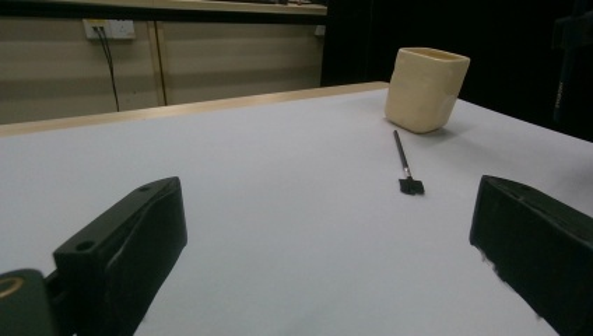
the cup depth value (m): 0.420
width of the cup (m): 0.098
